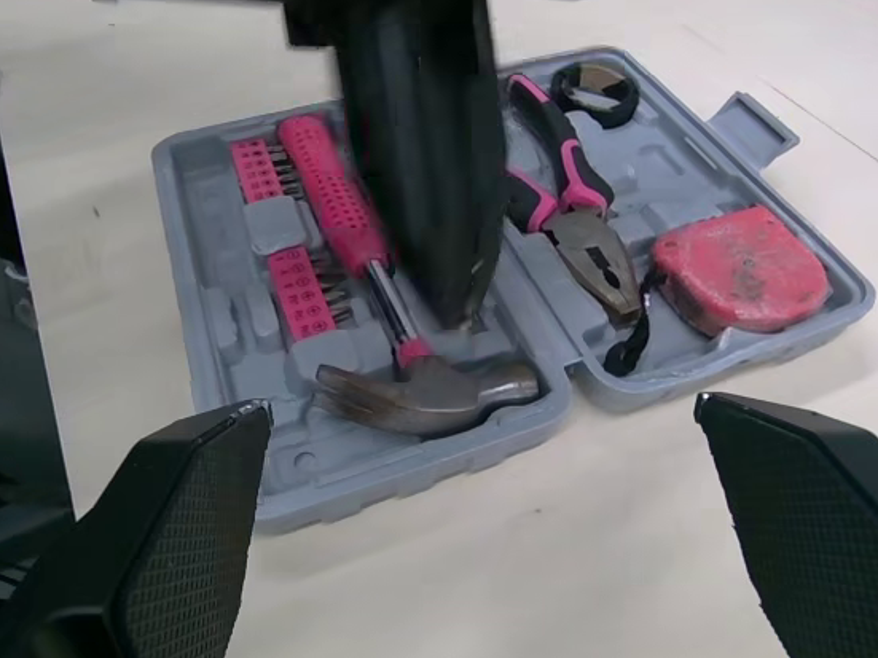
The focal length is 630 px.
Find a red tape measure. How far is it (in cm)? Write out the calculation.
Pixel: (740, 270)
Edges: (663, 297), (815, 254)
Apparent size = sqrt((815 - 663)^2 + (297 - 254)^2) = 158 px
Actual size ≈ 6.1 cm
Distance = focal length * actual size / apparent size = 630 * 6.1 / 158 = 24.3 cm
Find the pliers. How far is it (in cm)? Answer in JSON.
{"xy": [580, 212], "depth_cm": 26.7}
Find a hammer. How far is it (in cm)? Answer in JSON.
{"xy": [421, 394], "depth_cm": 21.0}
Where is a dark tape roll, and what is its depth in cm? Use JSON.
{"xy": [596, 88], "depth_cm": 33.7}
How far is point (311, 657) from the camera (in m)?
0.176
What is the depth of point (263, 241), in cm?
25.6
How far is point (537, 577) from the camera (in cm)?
18.9
